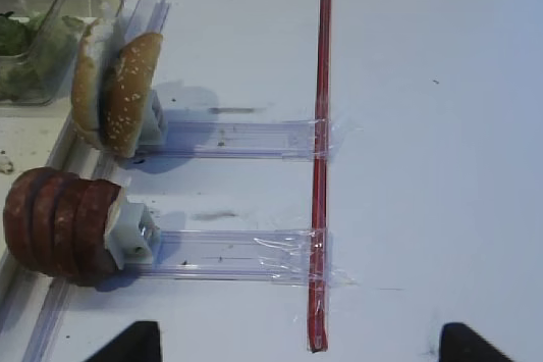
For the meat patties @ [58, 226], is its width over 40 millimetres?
Yes.
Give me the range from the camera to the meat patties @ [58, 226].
About 26.8 centimetres.
